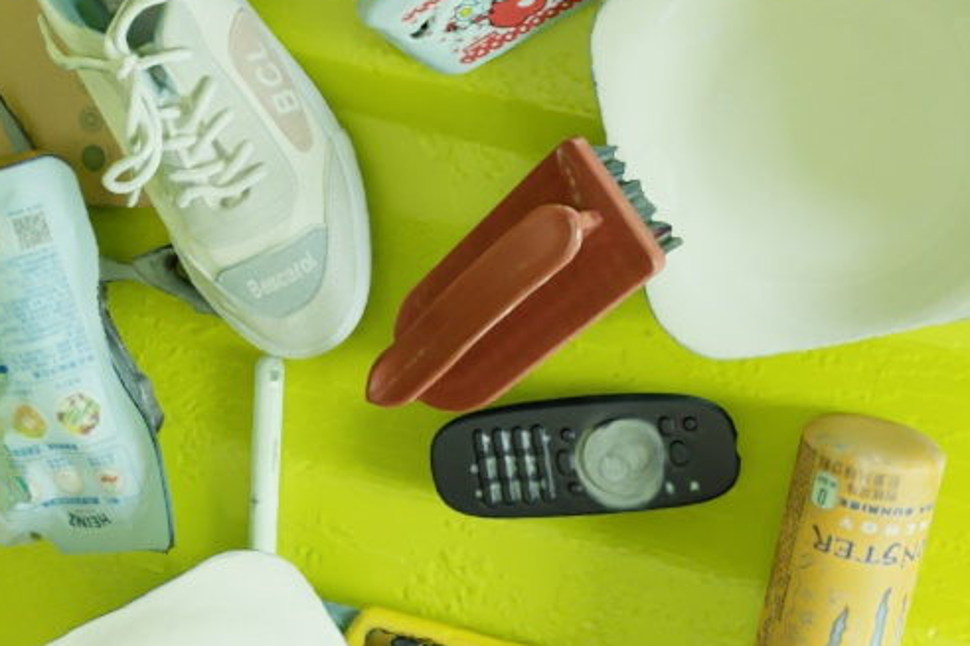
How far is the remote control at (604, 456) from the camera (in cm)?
78.0
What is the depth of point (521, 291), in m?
0.702
